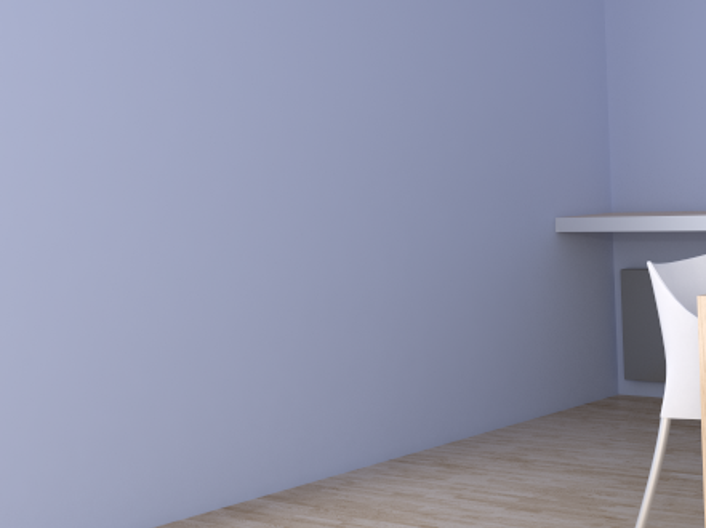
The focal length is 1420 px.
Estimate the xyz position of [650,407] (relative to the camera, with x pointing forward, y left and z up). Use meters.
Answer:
(6.09, -1.29, -0.62)

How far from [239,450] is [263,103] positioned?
1.16m

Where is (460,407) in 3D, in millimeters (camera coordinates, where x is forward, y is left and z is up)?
(5600, -426, -566)

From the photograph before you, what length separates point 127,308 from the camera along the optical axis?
4.38 metres

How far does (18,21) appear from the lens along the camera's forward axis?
4.09 metres

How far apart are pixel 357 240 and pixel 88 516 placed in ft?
4.72

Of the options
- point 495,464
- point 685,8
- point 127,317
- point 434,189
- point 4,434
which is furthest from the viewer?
point 685,8

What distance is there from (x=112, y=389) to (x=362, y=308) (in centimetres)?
114

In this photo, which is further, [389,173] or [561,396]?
[561,396]

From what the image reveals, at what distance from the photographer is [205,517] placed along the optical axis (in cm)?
455

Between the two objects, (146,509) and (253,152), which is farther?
(253,152)

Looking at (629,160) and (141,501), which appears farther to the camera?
(629,160)

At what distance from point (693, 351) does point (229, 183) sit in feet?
5.54

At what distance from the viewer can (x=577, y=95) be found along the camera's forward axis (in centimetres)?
620

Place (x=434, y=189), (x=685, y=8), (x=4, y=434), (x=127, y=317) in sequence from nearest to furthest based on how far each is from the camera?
(x=4, y=434)
(x=127, y=317)
(x=434, y=189)
(x=685, y=8)

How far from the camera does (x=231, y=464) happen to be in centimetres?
470

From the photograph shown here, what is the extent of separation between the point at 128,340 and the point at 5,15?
103 centimetres

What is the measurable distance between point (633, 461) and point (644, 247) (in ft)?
5.14

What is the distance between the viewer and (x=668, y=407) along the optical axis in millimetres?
3815

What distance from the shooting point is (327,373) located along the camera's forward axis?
16.5 feet

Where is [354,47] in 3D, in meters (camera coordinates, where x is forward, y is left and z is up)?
(5.13, -0.01, 0.78)

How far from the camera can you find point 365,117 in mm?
5175

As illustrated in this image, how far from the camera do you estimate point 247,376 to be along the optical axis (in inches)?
187
